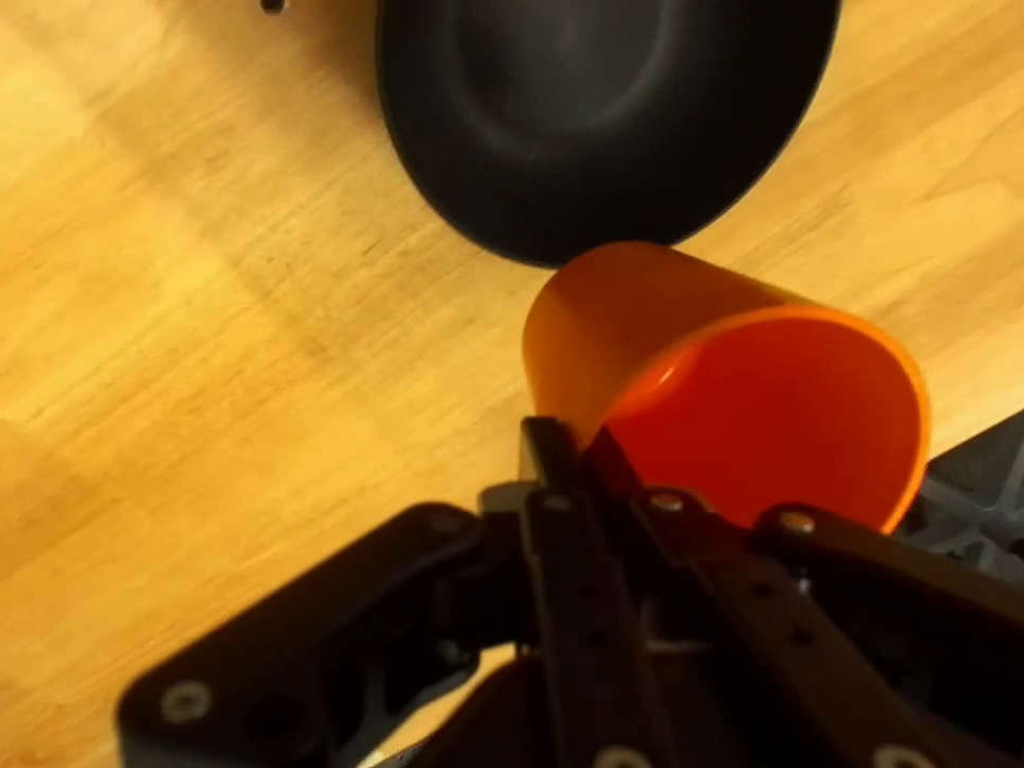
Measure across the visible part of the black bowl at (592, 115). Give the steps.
Physical size ≈ 15.7 cm
Opposite edges: (390, 132), (792, 132)
Apparent size = 792 - 390 = 402 px
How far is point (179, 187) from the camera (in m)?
0.346
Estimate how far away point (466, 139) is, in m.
0.334
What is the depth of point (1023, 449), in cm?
162.9
